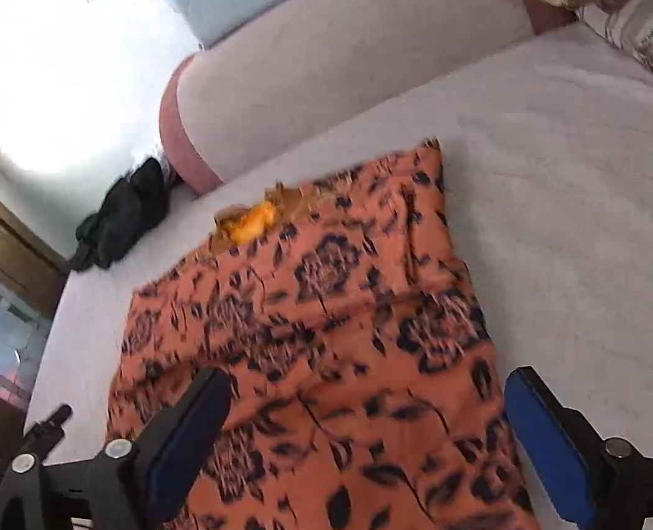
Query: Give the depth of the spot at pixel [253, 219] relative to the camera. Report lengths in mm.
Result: 526 mm
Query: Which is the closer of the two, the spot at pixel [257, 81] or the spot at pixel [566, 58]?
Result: the spot at pixel [566, 58]
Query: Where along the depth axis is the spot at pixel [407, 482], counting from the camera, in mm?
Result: 227 mm
